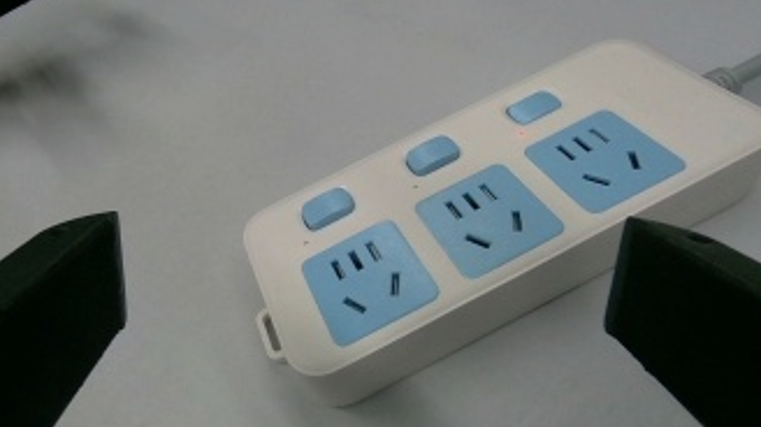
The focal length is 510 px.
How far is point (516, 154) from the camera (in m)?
0.170
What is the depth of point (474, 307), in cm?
14.5
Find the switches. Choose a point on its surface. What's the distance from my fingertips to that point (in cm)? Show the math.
Where the fingertips would meet: at (352, 219), depth ≈ 11.2 cm
Switches: at (430, 156), depth ≈ 17.7 cm
Ahead = object depth - fingertip depth = 17.7 - 11.2 = 6.5 cm
Right of the fingertips ≈ 3.3 cm
Down from the fingertips ≈ -1.8 cm
Distance = √(ahead² + right² + down²) = √(6.5² + 3.3² + (-1.8)²) = 7.5 cm
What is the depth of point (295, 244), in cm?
17.3
